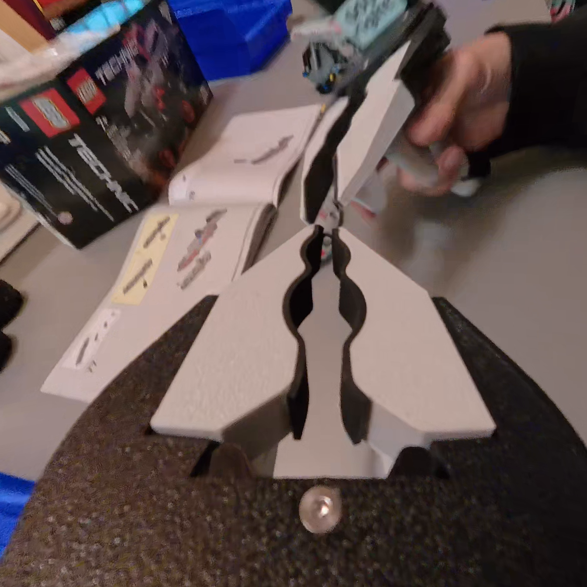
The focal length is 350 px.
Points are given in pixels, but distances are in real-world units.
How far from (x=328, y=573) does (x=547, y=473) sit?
39 millimetres

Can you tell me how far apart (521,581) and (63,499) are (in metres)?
0.066

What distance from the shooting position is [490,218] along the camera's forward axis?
9.72 inches

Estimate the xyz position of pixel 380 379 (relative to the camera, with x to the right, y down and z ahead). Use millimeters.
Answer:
(19, 17, 74)

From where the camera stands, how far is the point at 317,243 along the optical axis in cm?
12.3

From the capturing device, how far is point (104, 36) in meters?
0.344

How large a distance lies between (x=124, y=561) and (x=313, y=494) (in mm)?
25

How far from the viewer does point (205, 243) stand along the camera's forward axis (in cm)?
31.0

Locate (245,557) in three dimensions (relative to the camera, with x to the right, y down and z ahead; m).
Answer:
(-0.006, 0.033, 0.049)

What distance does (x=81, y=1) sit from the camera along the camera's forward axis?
5.658 feet

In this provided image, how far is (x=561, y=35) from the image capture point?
20.5 cm

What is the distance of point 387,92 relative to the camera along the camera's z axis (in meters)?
0.154

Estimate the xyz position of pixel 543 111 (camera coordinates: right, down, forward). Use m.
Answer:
(0.179, -0.130, 0.224)

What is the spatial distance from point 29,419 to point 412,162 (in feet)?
1.007

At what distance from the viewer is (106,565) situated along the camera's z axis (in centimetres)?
5.0

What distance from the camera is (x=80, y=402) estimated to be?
0.268 m
